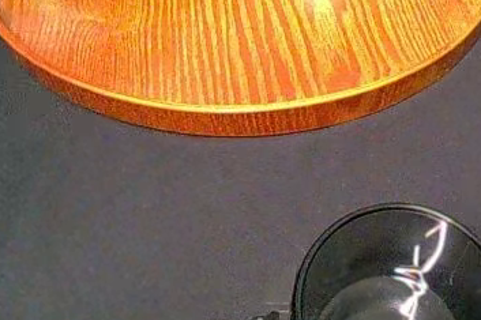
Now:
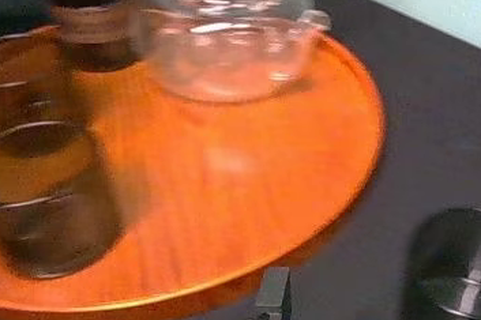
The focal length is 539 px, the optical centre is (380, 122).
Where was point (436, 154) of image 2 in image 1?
out of view
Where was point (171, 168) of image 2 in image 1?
out of view
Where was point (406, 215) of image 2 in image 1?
out of view
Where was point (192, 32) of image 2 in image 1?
out of view
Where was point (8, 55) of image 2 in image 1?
out of view
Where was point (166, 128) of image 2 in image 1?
out of view
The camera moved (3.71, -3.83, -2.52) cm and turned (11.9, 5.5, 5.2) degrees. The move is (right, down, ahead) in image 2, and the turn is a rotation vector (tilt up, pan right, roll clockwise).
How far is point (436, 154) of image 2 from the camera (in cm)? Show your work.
Match in image 1: out of view, so can't triangulate
Depth ≈ 39.9 cm
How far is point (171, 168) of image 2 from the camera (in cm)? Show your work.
Match in image 1: out of view, so can't triangulate
Depth ≈ 36.3 cm
